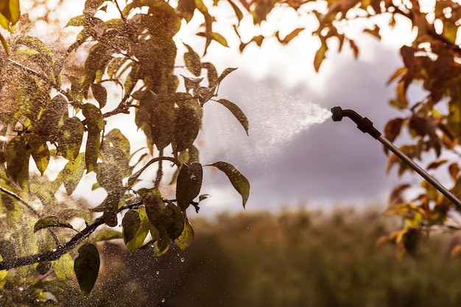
**Question:** How much length does the spray nozzle have? Measure in metres. Roughly is fine. Reply in plain English.
**Answer:** It's about 0.1 m long.

**Question:** Report the point-to-point distance between the green leaf seen at (186, 121) and the spray nozzle seen at (356, 119). Measure in metres. Roughly is fine. Reply in plain English.
**Answer:** About 0.3 m.

**Question:** I'm wondering whether the green leaf seen at (186, 121) is less wide than 0.02 m. (yes/no)
**Answer:** No.

